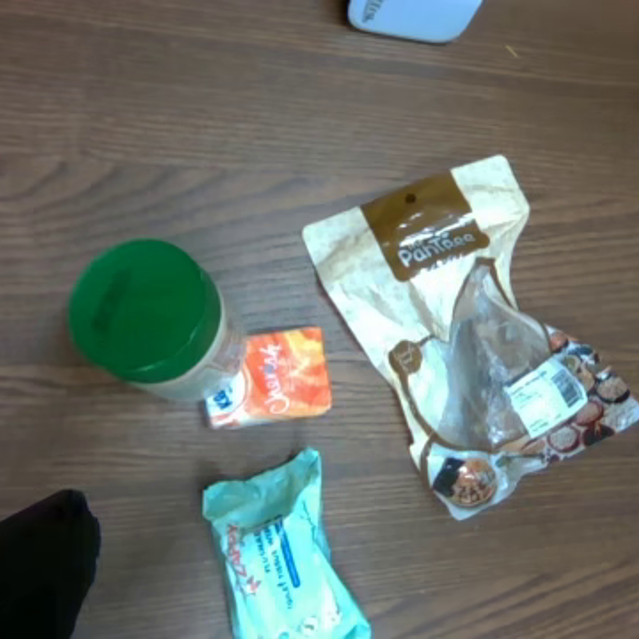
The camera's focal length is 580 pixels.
### Viewing this image upside down (turned, not mirrored), which side of the orange packet at pixel x=277, y=391 is the green-lidded jar on, left or right?
Right

### If a strip of tape covers one side edge of the picture far enough to hide the orange packet at pixel x=277, y=391 but not the grain pouch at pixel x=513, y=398, which edge is it on: right or left?
Left

### Would the green-lidded jar survive a crop that discards everything to the left of the gripper?
No

### To drag the grain pouch toward the middle of the image, which side of it do you hold, right or left?
Left

